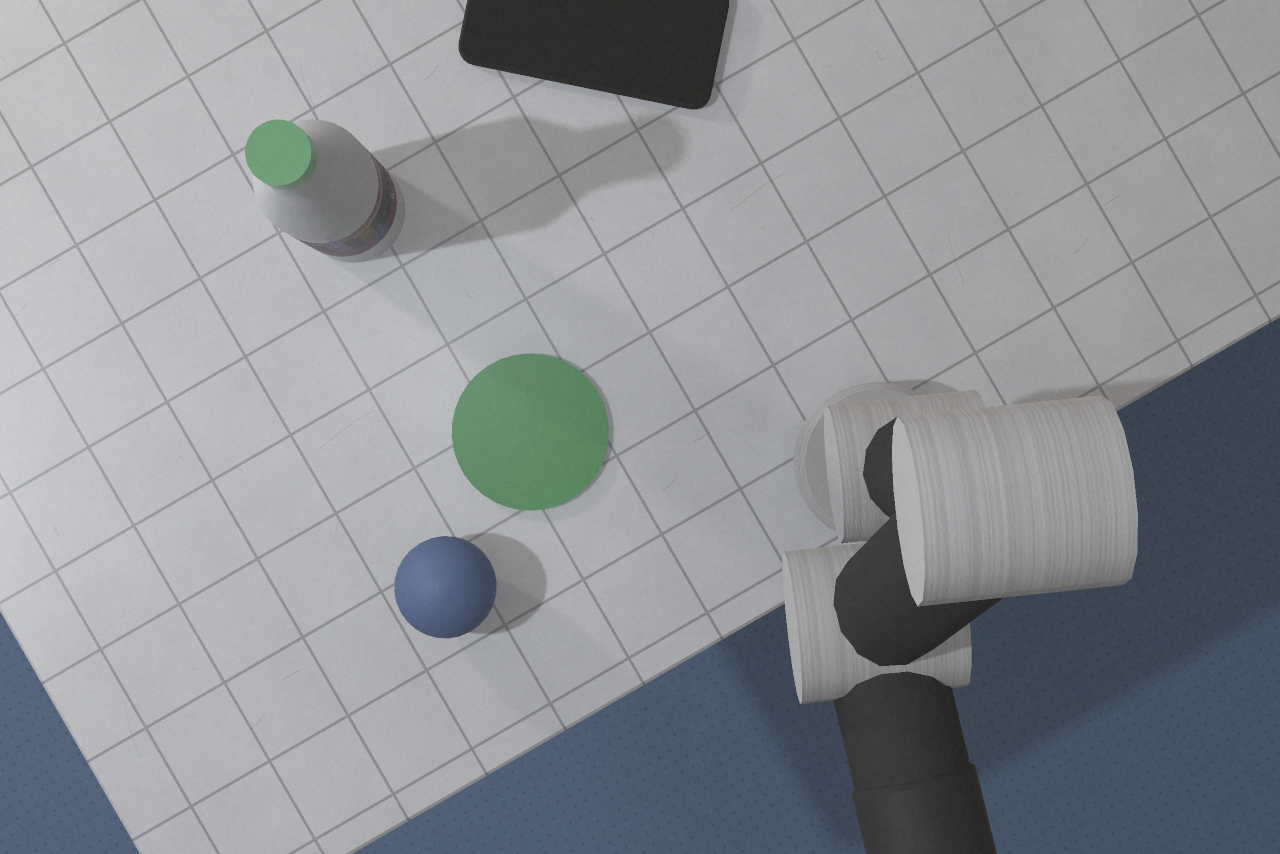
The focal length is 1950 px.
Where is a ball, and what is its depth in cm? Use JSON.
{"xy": [445, 587], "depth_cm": 105.9}
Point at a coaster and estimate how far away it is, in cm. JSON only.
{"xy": [530, 432], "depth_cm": 111.2}
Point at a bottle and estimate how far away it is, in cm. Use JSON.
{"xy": [325, 188], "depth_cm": 93.9}
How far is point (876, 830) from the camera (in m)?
0.851
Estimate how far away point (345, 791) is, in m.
1.116
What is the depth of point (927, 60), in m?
1.117
